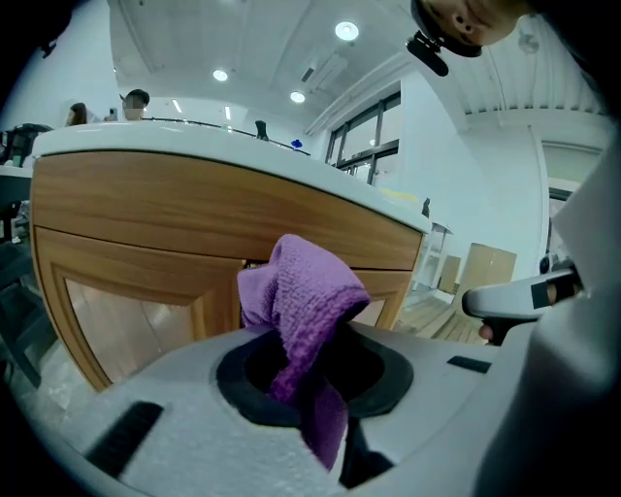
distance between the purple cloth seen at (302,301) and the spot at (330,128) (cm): 665
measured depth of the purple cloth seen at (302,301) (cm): 8
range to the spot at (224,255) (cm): 11
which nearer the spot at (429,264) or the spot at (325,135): spot at (429,264)
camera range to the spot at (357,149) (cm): 379
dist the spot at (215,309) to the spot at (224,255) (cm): 5
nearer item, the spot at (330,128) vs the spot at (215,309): spot at (215,309)
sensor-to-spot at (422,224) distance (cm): 21
